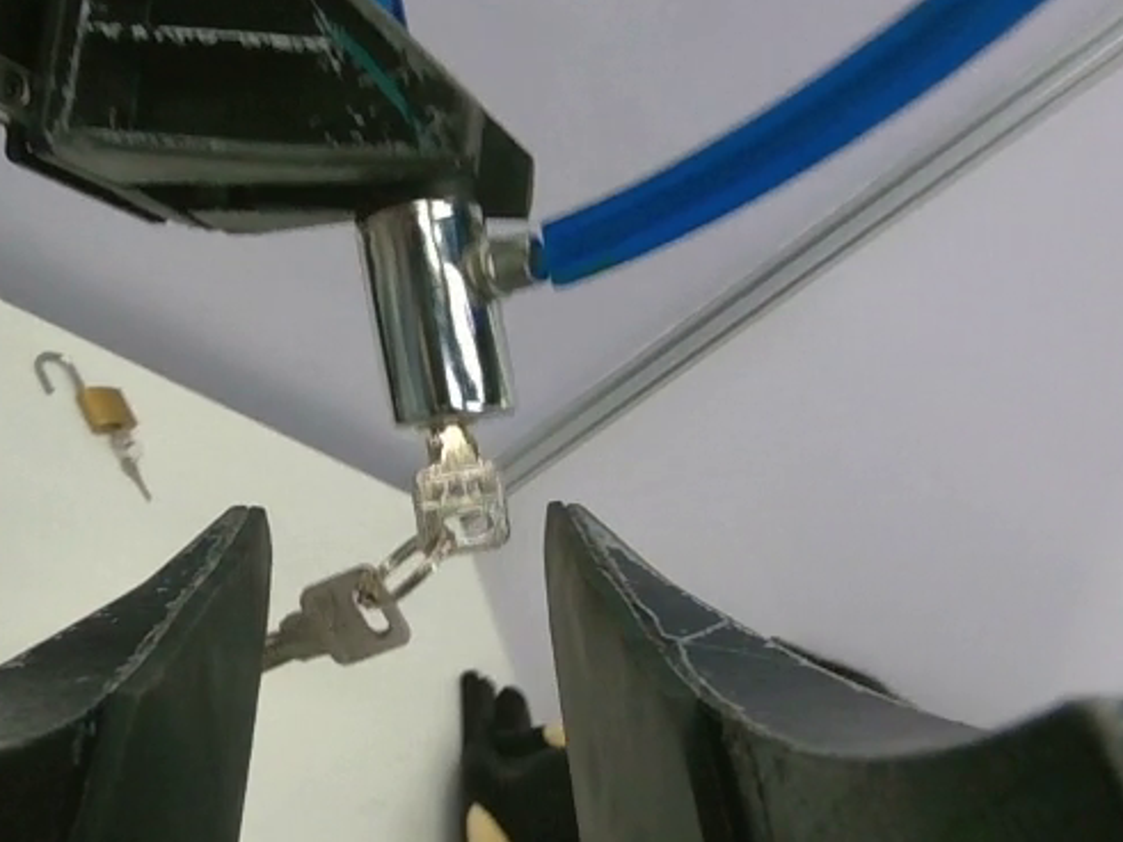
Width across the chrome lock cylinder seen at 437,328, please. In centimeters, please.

Around 2.2 cm.

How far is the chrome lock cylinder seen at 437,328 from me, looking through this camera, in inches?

Around 7.0 in.

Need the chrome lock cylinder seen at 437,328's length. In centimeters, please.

Around 4.1 cm.

